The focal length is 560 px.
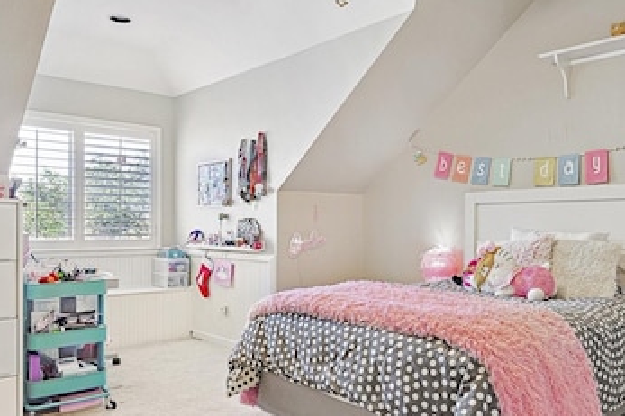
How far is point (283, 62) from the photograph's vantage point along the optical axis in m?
4.65

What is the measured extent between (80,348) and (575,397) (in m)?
3.01

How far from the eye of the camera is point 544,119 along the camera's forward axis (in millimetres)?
3758

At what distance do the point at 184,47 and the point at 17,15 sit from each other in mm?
2533

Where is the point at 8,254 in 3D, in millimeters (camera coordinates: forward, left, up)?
(3029, 1565, -245)

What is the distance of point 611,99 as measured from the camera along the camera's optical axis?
3432 millimetres

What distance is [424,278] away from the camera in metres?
4.39

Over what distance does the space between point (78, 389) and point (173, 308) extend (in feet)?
6.40

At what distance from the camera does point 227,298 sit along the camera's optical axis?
16.7 feet

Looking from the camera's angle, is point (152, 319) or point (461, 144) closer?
point (461, 144)

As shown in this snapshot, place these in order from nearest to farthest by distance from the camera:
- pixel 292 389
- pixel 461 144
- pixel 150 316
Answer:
pixel 292 389 → pixel 461 144 → pixel 150 316

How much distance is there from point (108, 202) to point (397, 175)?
9.29ft

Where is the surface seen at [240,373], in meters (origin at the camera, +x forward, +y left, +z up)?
(2.96, 0.37, -0.87)

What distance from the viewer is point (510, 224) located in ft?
12.6

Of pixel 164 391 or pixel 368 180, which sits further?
pixel 368 180

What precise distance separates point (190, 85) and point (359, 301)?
3.80 m

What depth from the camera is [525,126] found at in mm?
3867

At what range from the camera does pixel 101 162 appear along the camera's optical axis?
18.3 ft

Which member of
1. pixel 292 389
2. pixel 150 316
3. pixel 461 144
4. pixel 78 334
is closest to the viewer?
pixel 292 389

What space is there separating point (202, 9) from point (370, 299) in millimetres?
2906

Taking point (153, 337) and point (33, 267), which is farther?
point (153, 337)

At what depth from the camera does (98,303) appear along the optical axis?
364 cm

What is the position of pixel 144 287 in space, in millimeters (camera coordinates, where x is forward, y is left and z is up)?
(5702, 1649, -792)
